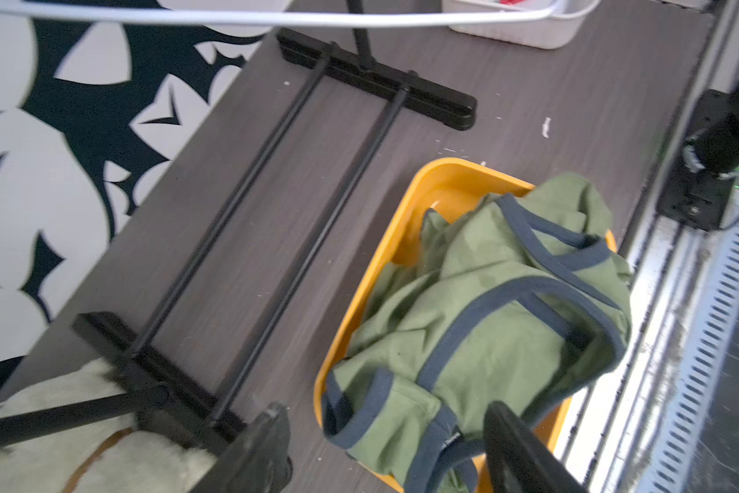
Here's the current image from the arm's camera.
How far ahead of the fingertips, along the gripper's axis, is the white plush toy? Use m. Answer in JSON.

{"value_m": 0.13}

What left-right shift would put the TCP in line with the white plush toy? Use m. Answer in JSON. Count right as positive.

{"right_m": -0.32}

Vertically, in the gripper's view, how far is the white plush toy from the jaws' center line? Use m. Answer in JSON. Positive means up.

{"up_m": -0.27}

